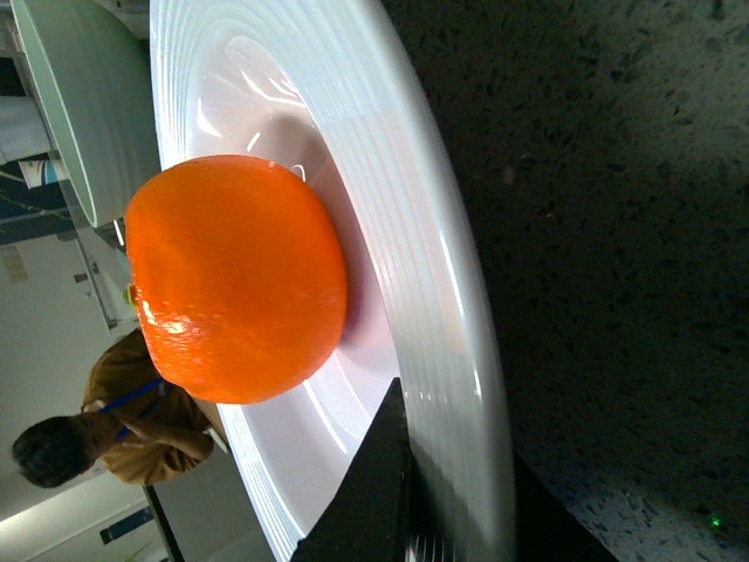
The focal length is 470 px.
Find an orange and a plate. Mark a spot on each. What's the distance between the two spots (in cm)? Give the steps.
Orange: pixel (235, 254), depth ≈ 11.3 cm
Plate: pixel (306, 87), depth ≈ 7.5 cm
Gap in the image plane ≈ 3.3 cm
Depth gap = 11.3 - 7.5 = 3.8 cm
Total distance = sqrt(gap in the image plane^2 + depth gap^2) = sqrt(3.3^2 + 3.8^2) = 5.0 cm
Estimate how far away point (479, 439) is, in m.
0.06
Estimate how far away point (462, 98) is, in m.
0.10
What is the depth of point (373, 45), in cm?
5.7
